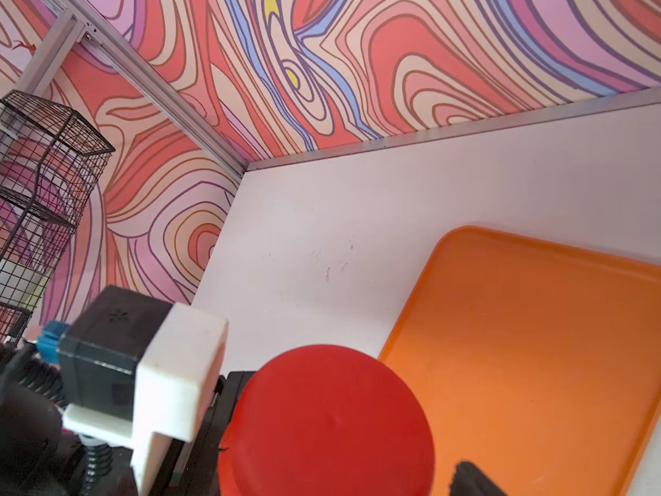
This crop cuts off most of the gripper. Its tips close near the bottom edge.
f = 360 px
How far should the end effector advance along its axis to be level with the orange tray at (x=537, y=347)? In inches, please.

Close to 8.7 inches.

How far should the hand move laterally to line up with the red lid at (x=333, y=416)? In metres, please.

It comes to 0.011 metres right.

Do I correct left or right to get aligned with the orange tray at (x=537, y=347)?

I'd say right.

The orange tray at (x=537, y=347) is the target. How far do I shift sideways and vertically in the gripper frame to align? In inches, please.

Move the gripper 9.0 inches right and 4.8 inches down.

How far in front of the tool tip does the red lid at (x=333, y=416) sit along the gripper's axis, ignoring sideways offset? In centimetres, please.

Looks like 1.9 centimetres.

